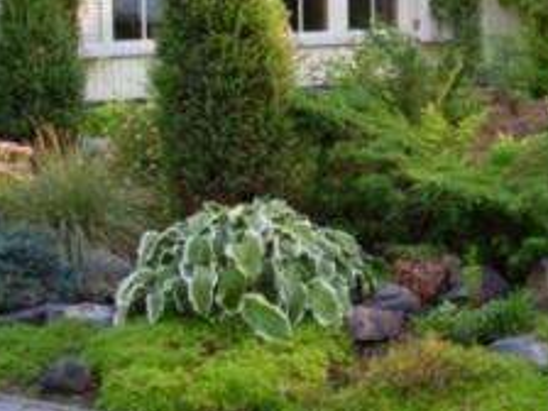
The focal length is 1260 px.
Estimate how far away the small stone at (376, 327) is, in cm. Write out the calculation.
Endpoints: (347, 325), (405, 325)
Physical size ≈ 25.0 cm
Apparent size = 405 - 347 = 58 px
Distance = focal length × physical size / apparent size = 1260 × 25.0 / 58 = 543.1 cm
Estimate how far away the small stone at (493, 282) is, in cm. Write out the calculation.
Endpoints: (487, 265), (487, 302)
Physical size ≈ 17.8 cm
Apparent size = 302 - 265 = 37 px
Distance = focal length × physical size / apparent size = 1260 × 17.8 / 37 = 606.2 cm
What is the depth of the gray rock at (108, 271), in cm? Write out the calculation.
Endpoints: (103, 247), (103, 302)
Physical size ≈ 27.0 cm
Apparent size = 302 - 247 = 55 px
Distance = focal length × physical size / apparent size = 1260 × 27.0 / 55 = 618.5 cm
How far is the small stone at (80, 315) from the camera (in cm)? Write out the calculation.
Endpoints: (47, 310), (113, 315)
Physical size ≈ 29.3 cm
Apparent size = √((113 - 47)² + (315 - 310)²) = 66 px
Distance = focal length × physical size / apparent size = 1260 × 29.3 / 66 = 559.4 cm
